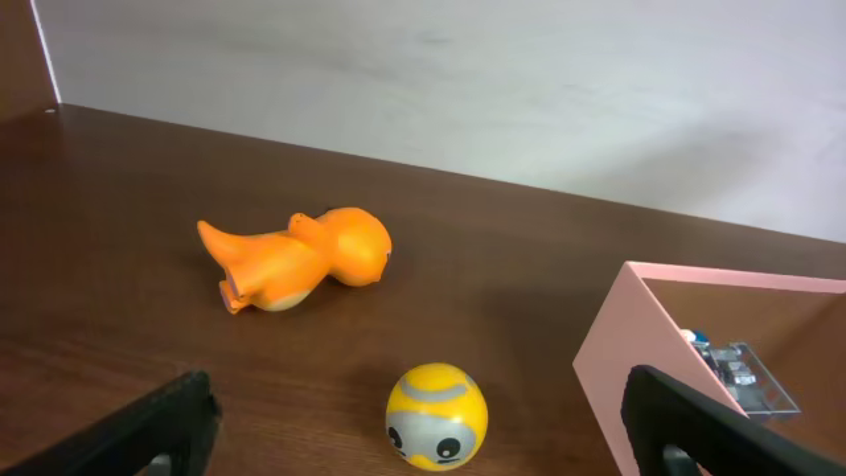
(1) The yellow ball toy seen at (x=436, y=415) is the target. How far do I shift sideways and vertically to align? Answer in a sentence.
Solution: To line the gripper up with the yellow ball toy seen at (x=436, y=415), it should move 1cm to the right and 11cm down.
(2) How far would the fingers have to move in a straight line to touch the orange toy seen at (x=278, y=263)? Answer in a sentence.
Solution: The orange toy seen at (x=278, y=263) is located 24cm from the end effector's fingertips.
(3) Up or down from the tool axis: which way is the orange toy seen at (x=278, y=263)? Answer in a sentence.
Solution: For pointing at the orange toy seen at (x=278, y=263), the required vertical shift in the gripper's own frame is down.
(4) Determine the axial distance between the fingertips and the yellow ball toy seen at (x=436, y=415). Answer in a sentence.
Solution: Along the gripper's pointing direction, the yellow ball toy seen at (x=436, y=415) lies ahead of the fingertips by 9cm.
